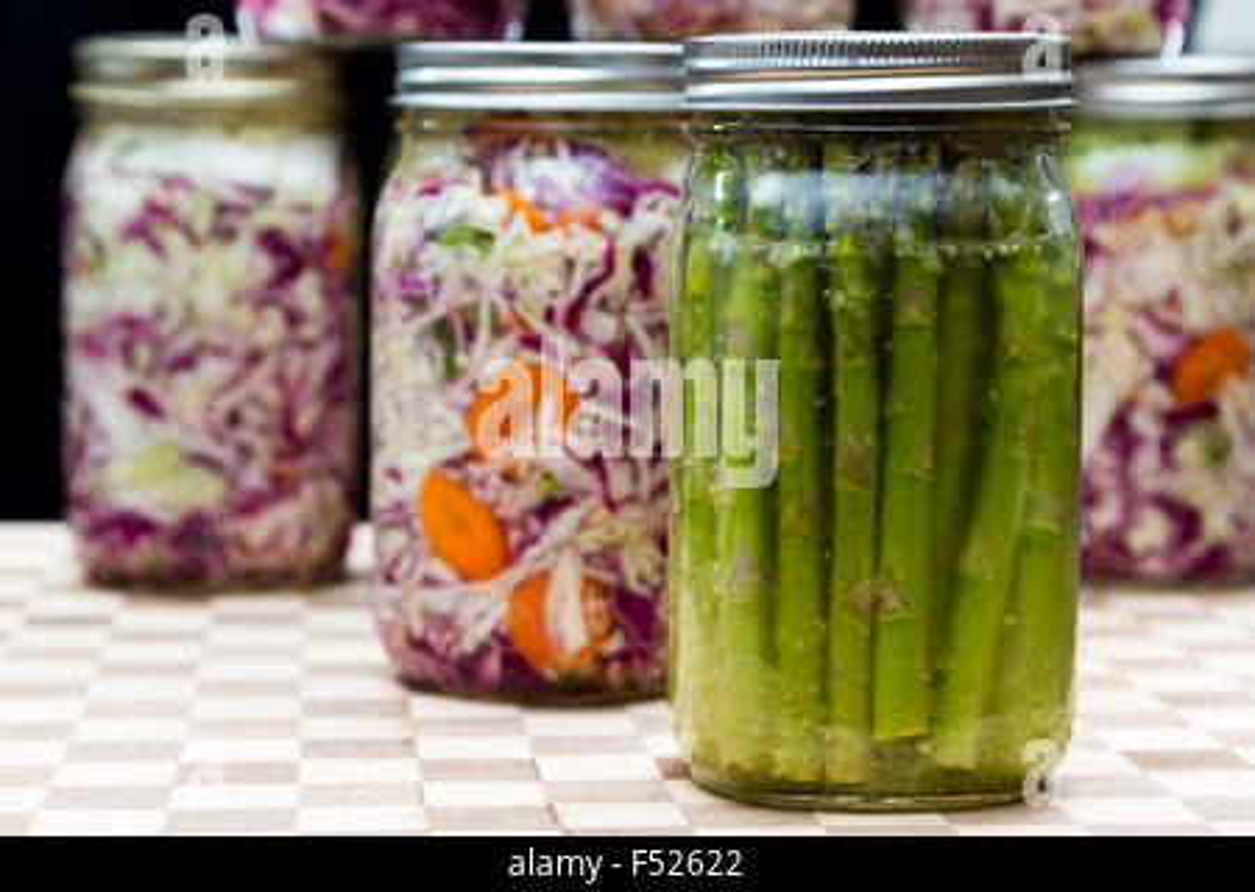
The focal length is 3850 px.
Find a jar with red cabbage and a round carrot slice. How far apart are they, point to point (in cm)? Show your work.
Jar with red cabbage: at (522, 369), depth ≈ 99.5 cm
Round carrot slice: at (461, 528), depth ≈ 100.8 cm
Difference in the image plane ≈ 4.4 cm
Depth difference = 100.8 − 99.5 = 1.3 cm
Straight-line distance = √(difference in the image plane² + depth difference²) = √(4.4² + 1.3²) = 4.6 cm
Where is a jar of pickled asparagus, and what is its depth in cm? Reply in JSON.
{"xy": [874, 419], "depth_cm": 88.0}
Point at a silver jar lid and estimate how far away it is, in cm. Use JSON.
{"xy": [877, 71], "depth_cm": 87.8}
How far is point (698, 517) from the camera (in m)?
0.907
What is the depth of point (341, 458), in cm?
117.5
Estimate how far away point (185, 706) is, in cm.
100.2
